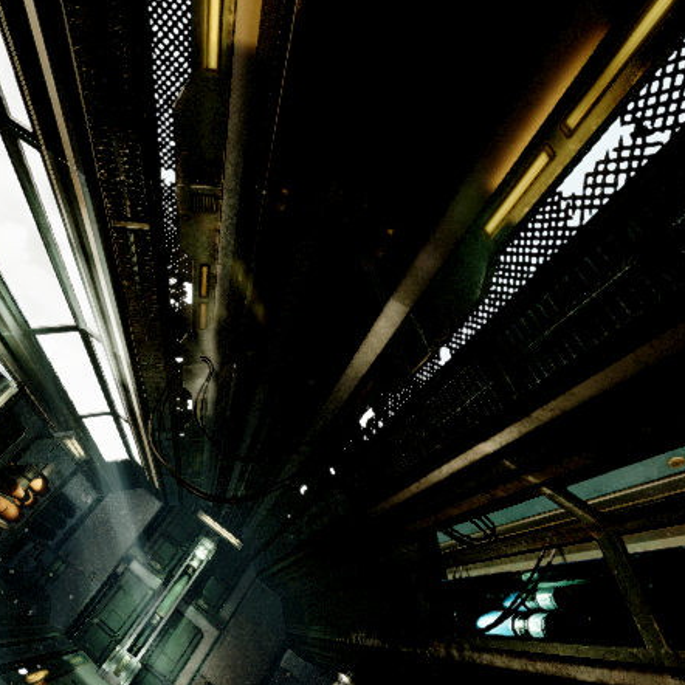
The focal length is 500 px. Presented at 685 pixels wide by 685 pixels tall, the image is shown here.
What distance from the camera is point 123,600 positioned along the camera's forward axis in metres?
14.7

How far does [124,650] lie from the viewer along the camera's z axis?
1374 cm

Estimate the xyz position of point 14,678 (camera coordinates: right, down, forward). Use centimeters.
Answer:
(-535, 540, 830)

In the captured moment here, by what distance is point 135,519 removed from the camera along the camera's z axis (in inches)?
614

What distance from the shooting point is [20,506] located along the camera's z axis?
11433 millimetres

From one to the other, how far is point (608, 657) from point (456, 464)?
1.47 m

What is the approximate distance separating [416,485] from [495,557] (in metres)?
0.93

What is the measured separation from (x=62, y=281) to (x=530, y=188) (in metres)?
5.48

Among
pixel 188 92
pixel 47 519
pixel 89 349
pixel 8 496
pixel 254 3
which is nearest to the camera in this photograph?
pixel 254 3

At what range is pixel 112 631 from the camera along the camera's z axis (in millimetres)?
14296

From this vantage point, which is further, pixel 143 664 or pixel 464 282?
pixel 143 664

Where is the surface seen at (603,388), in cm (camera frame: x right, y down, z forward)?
(128, 21, 259)

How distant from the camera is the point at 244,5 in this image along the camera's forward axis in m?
2.68

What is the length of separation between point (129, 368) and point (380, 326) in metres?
4.39

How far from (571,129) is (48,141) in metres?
3.71

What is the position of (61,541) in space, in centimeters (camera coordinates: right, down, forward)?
(-838, 582, 1481)

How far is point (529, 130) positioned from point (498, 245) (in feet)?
2.15

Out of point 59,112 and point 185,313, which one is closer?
point 59,112

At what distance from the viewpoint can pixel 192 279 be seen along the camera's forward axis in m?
5.14

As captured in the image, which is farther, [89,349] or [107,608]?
[107,608]

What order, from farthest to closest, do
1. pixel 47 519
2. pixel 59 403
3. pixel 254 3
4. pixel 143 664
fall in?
pixel 143 664, pixel 47 519, pixel 59 403, pixel 254 3

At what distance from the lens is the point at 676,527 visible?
13.1ft

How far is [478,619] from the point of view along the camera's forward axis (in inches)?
244
